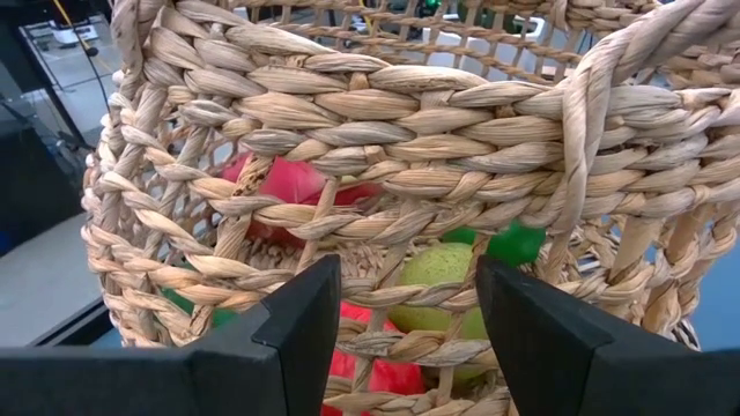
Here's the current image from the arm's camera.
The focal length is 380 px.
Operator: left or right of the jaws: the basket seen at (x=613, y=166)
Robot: Right
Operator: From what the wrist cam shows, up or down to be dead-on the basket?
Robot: Up
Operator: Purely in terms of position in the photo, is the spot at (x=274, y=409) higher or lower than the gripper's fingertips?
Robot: Lower
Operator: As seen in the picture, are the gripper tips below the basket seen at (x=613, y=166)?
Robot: Yes
